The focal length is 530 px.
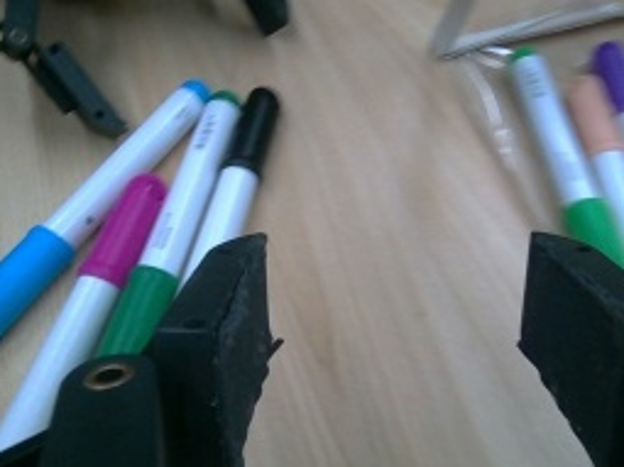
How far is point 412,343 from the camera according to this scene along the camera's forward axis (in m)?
0.187

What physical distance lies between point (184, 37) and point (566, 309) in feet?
0.778

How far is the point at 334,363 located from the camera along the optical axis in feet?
0.603

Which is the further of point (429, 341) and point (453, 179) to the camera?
point (453, 179)

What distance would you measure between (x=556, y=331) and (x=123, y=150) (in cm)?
17.6

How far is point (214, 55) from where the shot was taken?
0.261m

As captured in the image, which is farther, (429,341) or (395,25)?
(395,25)

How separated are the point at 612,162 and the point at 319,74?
0.136 m

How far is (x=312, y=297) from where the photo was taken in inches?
7.72

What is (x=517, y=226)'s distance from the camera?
8.32 inches

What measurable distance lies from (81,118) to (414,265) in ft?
0.476

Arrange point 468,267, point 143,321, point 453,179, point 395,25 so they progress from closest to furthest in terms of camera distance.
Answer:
point 143,321 → point 468,267 → point 453,179 → point 395,25

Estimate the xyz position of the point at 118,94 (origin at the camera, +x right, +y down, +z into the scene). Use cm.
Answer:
(-8.7, -6.3, 24.7)

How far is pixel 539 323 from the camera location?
9.2cm

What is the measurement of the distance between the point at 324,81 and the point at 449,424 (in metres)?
0.162

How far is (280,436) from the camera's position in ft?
0.563

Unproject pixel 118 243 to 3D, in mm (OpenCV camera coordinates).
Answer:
(-66, 3, 190)

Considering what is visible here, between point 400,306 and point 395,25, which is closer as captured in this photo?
point 400,306

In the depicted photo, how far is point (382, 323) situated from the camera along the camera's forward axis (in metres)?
0.191

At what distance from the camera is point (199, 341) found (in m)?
0.070

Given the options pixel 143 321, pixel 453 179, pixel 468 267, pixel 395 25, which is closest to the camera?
pixel 143 321

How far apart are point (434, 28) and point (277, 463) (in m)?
0.221

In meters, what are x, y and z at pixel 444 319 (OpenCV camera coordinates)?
(0.048, 0.031, 0.191)
